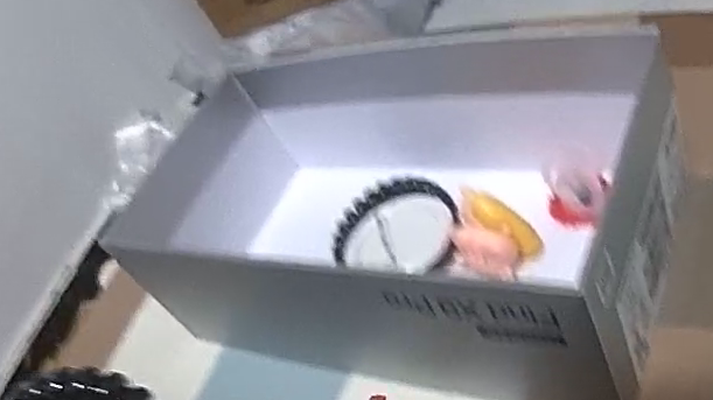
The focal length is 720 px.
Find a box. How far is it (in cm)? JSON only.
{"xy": [231, 224], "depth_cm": 29.6}
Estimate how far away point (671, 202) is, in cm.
20.9
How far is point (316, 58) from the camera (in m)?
0.26
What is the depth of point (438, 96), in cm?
25.2
